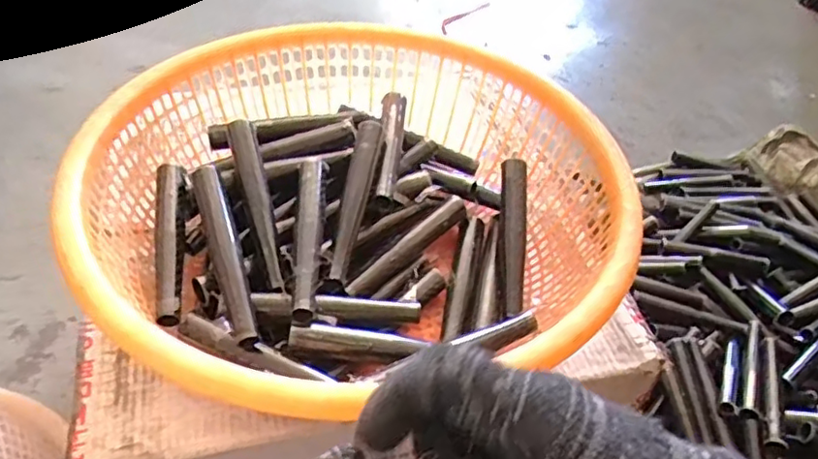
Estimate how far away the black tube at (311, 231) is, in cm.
48.9
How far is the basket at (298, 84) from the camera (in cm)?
50.2
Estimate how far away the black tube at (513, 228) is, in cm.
53.7
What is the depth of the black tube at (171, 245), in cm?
48.5
